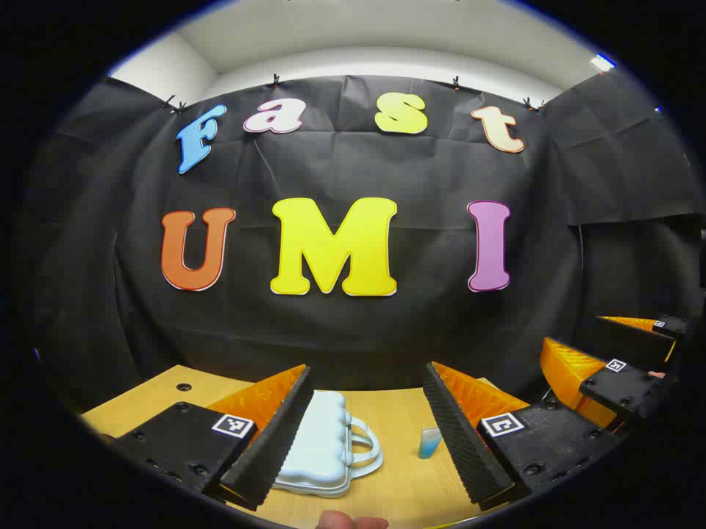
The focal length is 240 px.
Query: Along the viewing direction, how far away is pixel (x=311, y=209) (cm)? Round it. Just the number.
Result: 52
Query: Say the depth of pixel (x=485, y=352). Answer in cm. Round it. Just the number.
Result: 52
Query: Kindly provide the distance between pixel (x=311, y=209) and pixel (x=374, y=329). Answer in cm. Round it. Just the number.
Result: 35
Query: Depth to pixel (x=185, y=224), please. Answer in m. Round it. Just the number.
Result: 0.53
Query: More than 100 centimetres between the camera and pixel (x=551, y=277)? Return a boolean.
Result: False
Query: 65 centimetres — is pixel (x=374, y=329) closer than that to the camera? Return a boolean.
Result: True
